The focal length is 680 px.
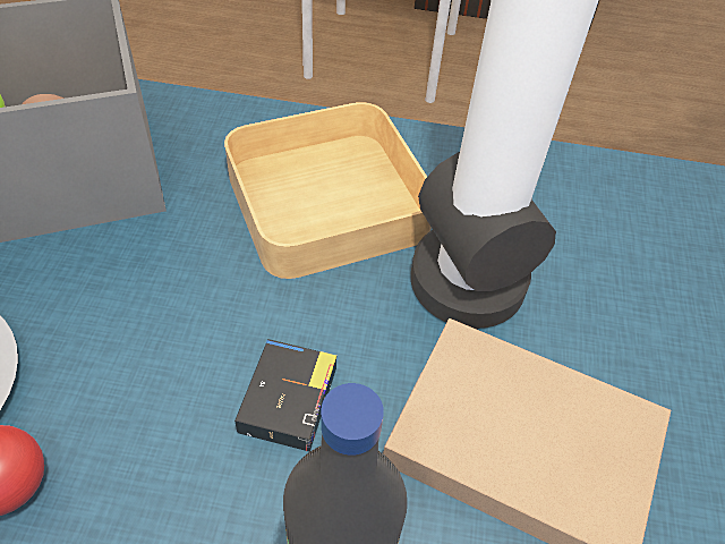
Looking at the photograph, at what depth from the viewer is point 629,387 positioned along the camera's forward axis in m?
0.689

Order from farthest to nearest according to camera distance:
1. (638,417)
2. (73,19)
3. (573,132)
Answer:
1. (573,132)
2. (73,19)
3. (638,417)

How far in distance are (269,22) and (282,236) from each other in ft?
5.484

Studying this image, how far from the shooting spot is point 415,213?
752 mm

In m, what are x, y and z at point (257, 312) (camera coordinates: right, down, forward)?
(-0.112, 0.043, 0.724)

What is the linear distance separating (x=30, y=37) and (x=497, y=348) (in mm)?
643

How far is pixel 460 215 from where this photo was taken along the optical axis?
64.4 cm

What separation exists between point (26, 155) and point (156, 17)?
173.2 cm

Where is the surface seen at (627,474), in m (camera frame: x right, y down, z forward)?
(0.231, 0.176, 0.591)

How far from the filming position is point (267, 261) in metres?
0.744

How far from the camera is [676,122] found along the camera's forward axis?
2.016m

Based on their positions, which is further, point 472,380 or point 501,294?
point 501,294

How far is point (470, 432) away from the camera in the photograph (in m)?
0.609

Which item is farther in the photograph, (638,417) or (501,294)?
(501,294)

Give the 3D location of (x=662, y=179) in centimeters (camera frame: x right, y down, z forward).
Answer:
(39.3, -12.1, 88.8)

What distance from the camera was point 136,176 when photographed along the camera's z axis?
2.483 ft

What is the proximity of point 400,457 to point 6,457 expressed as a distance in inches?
12.78

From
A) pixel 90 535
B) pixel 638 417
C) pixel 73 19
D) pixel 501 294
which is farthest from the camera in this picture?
pixel 73 19

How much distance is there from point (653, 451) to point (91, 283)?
0.589 meters

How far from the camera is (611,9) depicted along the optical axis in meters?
2.406

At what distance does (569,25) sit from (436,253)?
1.027 feet

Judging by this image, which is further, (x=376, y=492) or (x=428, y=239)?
(x=428, y=239)

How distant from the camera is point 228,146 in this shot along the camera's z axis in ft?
2.680
